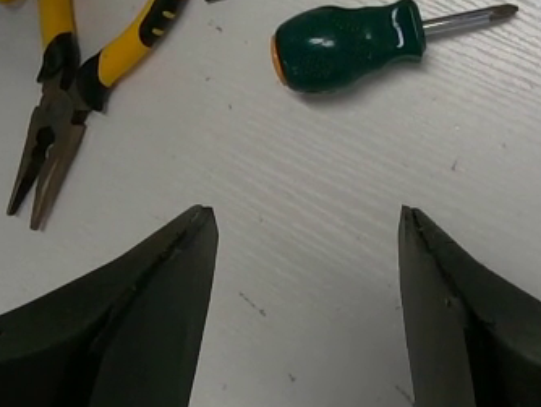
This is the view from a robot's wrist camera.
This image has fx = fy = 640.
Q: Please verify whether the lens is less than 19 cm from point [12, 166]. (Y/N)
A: N
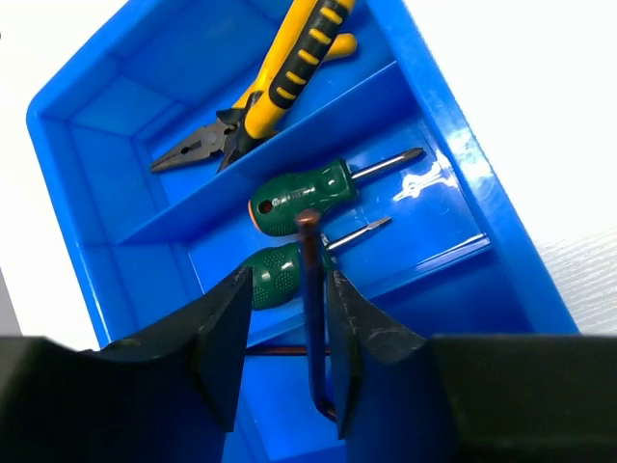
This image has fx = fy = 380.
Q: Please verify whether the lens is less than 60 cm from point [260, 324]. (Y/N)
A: Y
